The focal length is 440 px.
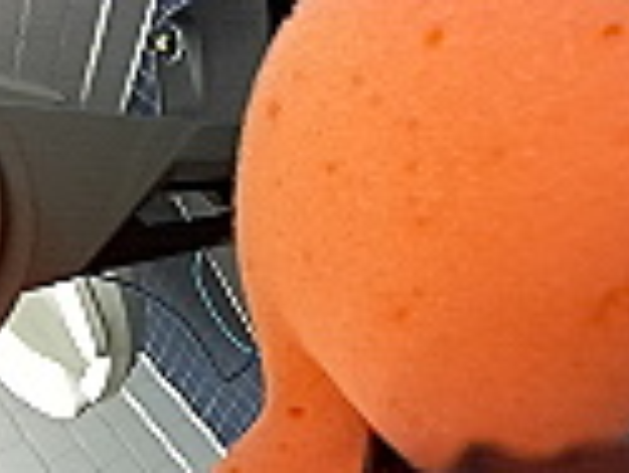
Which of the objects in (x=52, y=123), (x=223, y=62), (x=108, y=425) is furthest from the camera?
(x=108, y=425)

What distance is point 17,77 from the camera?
1042 millimetres

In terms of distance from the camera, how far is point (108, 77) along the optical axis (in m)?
1.15

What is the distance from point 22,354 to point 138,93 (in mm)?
660

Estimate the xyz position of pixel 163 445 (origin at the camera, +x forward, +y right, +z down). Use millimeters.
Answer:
(1024, -345, 481)

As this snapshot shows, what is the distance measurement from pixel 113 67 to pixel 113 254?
1081 millimetres

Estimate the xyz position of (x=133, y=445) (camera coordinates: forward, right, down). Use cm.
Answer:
(100.4, -40.5, 47.0)

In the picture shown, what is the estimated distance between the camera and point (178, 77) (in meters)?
0.65

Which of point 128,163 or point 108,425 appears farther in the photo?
point 108,425

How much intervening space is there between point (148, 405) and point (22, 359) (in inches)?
15.96

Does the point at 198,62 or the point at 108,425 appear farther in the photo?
the point at 108,425

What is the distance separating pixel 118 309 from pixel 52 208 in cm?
50.2

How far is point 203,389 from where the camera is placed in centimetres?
104.6

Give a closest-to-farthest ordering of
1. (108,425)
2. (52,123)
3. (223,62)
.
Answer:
(52,123) → (223,62) → (108,425)

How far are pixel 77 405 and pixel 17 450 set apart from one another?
1.305ft

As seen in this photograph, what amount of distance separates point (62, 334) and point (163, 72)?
465 millimetres

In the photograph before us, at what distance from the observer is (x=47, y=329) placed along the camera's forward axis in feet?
2.49

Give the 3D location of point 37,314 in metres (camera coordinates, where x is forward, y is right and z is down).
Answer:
(0.775, -0.471, 0.134)

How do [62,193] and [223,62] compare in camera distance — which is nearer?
[62,193]

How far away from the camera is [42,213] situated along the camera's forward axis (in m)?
0.20

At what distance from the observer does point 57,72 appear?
43.35 inches

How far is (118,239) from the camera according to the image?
0.23 m

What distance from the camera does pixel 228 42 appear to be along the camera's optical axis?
0.59m
